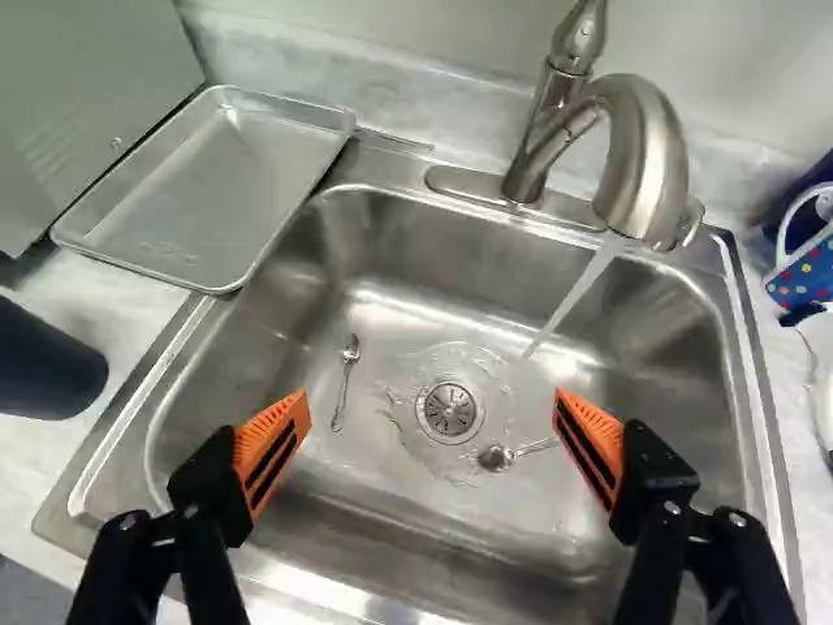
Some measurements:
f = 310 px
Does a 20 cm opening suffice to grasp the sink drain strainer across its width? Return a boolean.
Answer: true
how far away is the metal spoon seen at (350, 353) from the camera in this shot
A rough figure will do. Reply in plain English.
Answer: The depth is 52 cm.
